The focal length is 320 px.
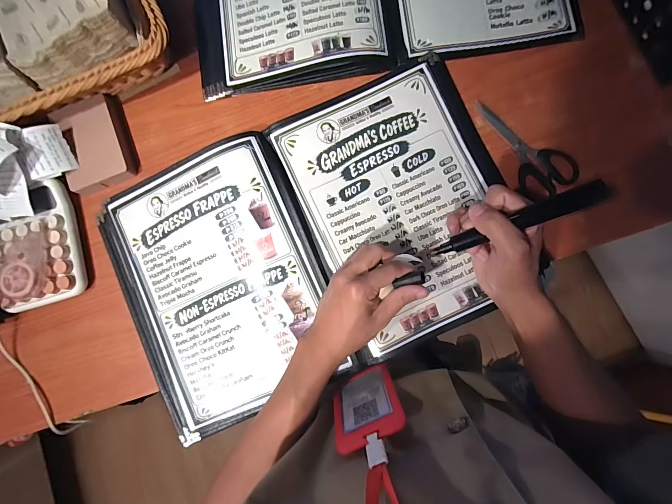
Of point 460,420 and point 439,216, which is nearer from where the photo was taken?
point 460,420

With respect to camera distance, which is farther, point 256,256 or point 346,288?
point 256,256

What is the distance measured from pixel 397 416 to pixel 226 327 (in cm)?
22.0

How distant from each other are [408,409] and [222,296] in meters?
0.245

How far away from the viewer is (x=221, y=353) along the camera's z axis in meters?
0.398

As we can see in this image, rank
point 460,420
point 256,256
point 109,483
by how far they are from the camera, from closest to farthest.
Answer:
point 460,420 → point 256,256 → point 109,483

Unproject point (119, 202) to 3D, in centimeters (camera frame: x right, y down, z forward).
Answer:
(-27.6, -6.4, 41.4)

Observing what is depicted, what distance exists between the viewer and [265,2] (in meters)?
0.420

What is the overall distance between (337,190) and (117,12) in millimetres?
306

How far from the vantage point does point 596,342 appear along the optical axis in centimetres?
135.9

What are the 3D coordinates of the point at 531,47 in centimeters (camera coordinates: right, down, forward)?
(24.8, -26.0, 41.2)

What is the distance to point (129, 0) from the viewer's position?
1.252ft

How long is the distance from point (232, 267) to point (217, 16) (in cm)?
33.8

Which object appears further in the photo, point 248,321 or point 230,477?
point 248,321

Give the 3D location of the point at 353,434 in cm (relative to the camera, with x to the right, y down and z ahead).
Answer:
(1.7, 17.0, 30.2)

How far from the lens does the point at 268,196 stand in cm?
38.5

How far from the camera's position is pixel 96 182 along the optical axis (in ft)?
1.384

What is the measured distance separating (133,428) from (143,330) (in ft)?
4.063

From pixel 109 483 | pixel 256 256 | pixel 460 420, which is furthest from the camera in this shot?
pixel 109 483

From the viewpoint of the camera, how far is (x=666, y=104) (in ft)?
1.285

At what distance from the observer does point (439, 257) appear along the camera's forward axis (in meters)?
0.388

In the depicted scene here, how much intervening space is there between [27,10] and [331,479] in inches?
22.96

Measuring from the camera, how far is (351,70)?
0.413m
